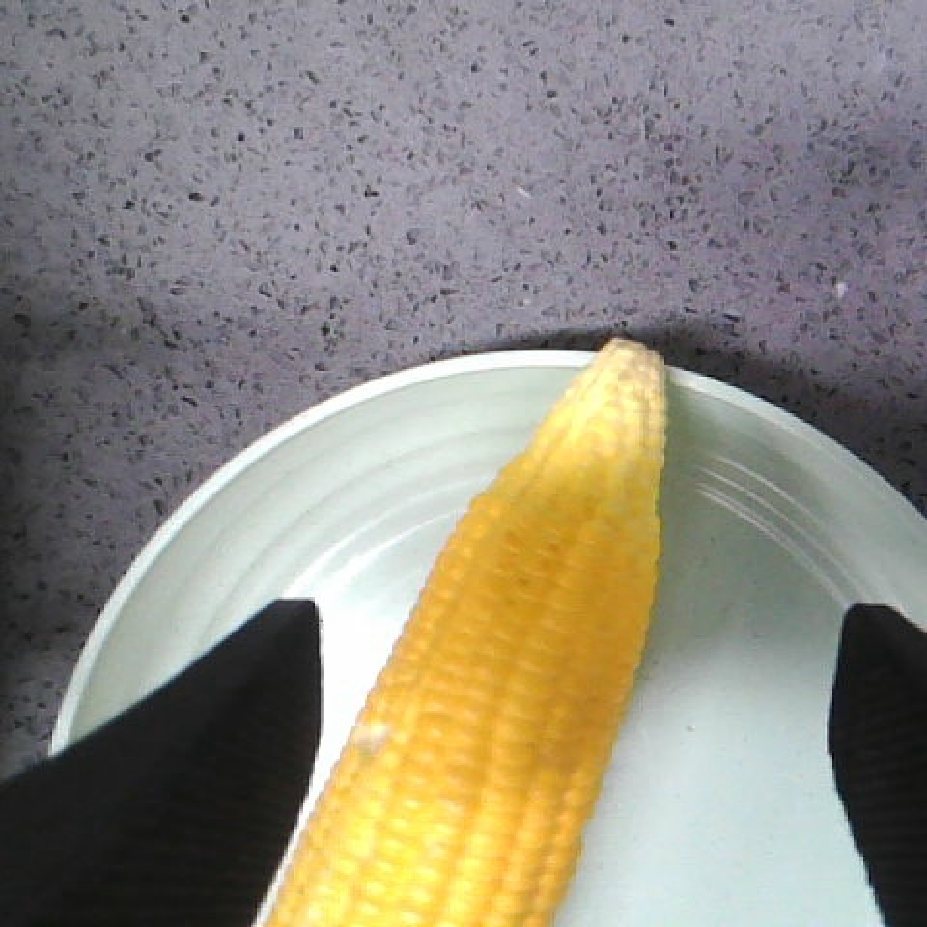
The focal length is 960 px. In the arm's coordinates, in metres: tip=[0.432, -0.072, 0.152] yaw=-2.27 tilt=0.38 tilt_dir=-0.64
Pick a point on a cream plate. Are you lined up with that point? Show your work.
Cream plate: at (717, 829)
Spot straight below the gripper: (589, 619)
Offset right in the picture ≈ 0.027 m
Offset up in the picture ≈ -0.051 m
Picture right, in the arm's axes = (cos(yaw), sin(yaw)) = (cos(-2.27), sin(-2.27)) = (-0.644, -0.765)
Picture up, in the arm's axes = (-sin(yaw), cos(yaw)) = (0.765, -0.644)
Move = offset right × picture right + offset up × picture up = 0.027 × (-0.644, -0.765) + (-0.051) × (0.765, -0.644) = (-0.056, 0.012) m
New position = tip + move = (0.432, -0.072) + (-0.056, 0.012) = (0.376, -0.060) m
Length of the move = √((-0.056)² + 0.012²) = 0.057 m
Lined up (within 0.02 m)? 0.057 ≥ 0.02, so no
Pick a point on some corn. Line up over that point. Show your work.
Corn: at (452, 812)
Spot straight below the gripper: (589, 619)
Offset right in the picture ≈ -0.020 m
Offset up in the picture ≈ -0.027 m
Picture right, in the arm's axes = (cos(yaw), sin(yaw)) = (cos(-2.27), sin(-2.27)) = (-0.644, -0.765)
Picture up, in the arm's axes = (-sin(yaw), cos(yaw)) = (0.765, -0.644)
Move = offset right × picture right + offset up × picture up = -0.020 × (-0.644, -0.765) + (-0.027) × (0.765, -0.644) = (-0.008, 0.033) m
New position = tip + move = (0.432, -0.072) + (-0.008, 0.033) = (0.424, -0.039) m
Length of the move = √((-0.008)² + 0.033²) = 0.034 m
Lined up to begin with (within 0.02 m)? 0.034 ≥ 0.02, so no
